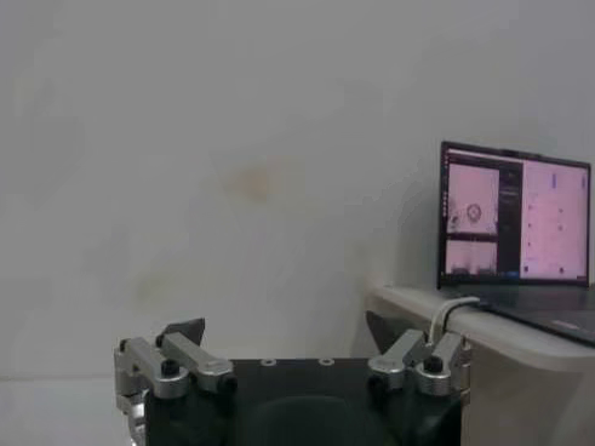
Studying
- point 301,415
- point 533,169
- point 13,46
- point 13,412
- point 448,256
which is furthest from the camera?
point 533,169

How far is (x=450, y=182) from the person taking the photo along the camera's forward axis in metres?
0.727

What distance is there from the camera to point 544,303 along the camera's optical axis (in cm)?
63.3

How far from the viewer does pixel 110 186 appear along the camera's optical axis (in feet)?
1.970

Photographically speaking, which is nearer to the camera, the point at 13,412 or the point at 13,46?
the point at 13,412

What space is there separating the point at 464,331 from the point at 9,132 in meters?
0.695

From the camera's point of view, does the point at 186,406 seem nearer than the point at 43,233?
Yes

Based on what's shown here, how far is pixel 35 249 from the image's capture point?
22.38 inches

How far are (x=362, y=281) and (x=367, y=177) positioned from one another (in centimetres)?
19.5

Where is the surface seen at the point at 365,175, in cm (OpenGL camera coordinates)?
(12.4, 8.8, -75.2)

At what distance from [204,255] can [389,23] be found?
54.1cm

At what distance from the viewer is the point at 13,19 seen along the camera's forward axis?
55.1cm

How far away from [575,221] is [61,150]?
0.958 meters

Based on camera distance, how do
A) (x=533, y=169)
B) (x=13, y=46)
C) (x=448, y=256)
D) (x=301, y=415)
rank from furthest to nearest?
(x=533, y=169), (x=448, y=256), (x=13, y=46), (x=301, y=415)

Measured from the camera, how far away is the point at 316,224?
0.723 m

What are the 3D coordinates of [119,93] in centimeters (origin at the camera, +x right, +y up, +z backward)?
(-27.6, 19.9, -60.0)

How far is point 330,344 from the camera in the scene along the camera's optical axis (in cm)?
73.9

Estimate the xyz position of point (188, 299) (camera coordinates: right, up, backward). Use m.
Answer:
(-0.181, -0.127, -0.647)

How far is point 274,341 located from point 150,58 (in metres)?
0.511

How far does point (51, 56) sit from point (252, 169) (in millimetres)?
345

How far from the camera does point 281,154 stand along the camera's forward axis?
69.5 centimetres

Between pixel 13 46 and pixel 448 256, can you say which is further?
pixel 448 256

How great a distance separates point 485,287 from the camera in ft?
2.368
